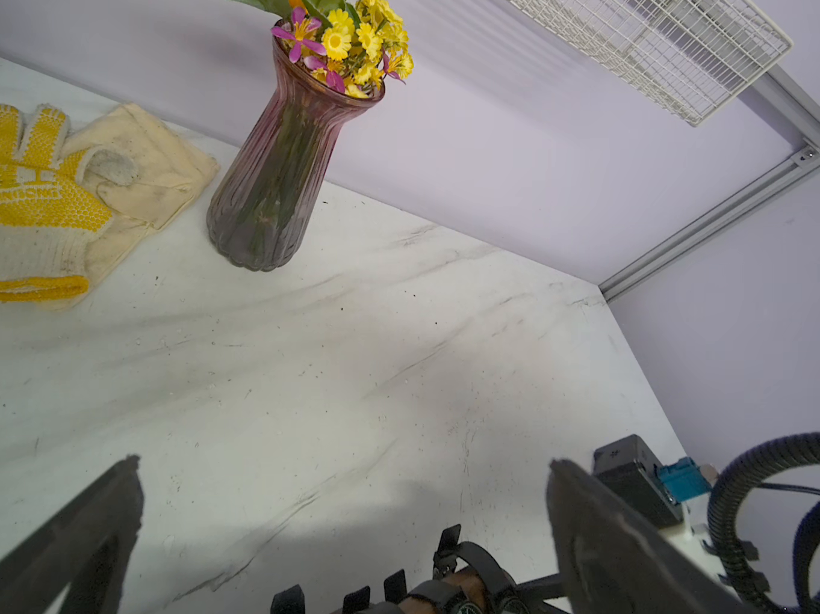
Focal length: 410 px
(1) I need the approach-axis distance from the fingertips to the yellow work glove. I need it in meters. A rough figure will do. Return JSON.
Solution: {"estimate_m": 0.25}
(2) What lateral and vertical jog brings the TCP onto the line toward the thin black watch at (x=441, y=593) (meters)? A rough figure will do. Return JSON. Positive means right and down.
Solution: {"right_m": 0.06, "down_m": 0.20}
(3) sideways move needed to align with the yellow work glove (meters)? A rough figure will do. Return JSON. Positive means right.
Solution: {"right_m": -0.27}
(4) Estimate how much forward motion is left before the fingertips come level with the thin black watch at (x=441, y=593). I need it in meters. A rough figure will do. Return JSON.
Solution: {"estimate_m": 0.07}
